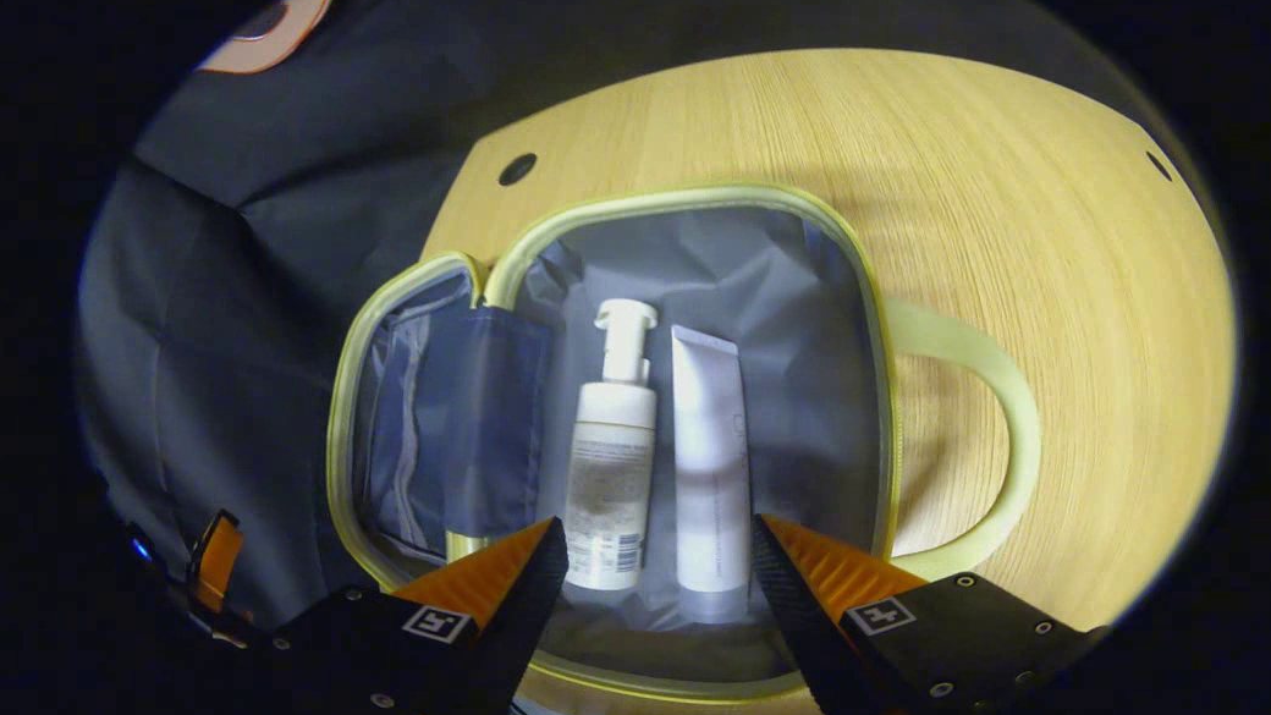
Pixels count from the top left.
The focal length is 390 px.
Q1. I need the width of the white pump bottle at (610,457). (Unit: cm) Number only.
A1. 4.5

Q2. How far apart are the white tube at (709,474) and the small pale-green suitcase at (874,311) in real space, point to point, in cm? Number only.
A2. 11.8

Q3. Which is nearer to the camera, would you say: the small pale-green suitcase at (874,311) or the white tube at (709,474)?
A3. small pale-green suitcase

